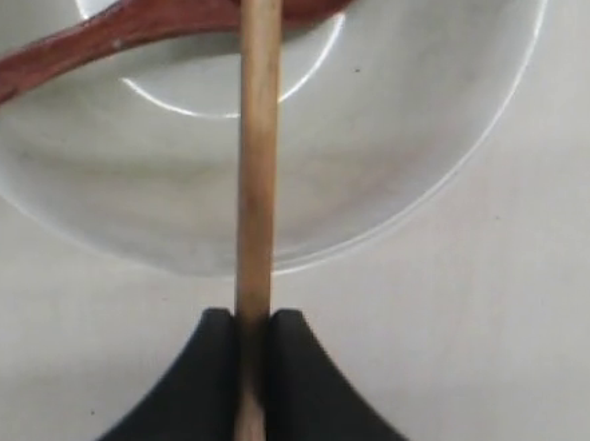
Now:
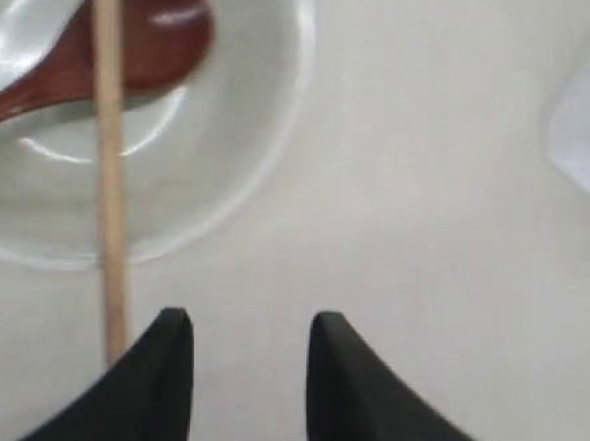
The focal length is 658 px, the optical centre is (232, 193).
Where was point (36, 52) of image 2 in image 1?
out of view
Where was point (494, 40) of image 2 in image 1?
out of view
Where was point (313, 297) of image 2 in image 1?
[484, 306]
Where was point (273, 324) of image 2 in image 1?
[428, 336]
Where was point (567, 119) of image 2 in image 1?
out of view
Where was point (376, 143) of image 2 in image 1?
out of view
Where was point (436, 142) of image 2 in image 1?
out of view
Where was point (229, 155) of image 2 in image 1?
[412, 121]
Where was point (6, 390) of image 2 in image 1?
[91, 393]
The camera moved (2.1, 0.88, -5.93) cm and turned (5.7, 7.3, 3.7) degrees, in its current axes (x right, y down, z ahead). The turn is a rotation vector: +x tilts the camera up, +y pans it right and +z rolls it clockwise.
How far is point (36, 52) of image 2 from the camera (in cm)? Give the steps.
Match in image 1: out of view, so can't triangulate
Depth ≈ 23.0 cm
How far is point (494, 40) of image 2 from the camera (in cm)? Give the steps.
Match in image 1: out of view, so can't triangulate
Depth ≈ 28.0 cm
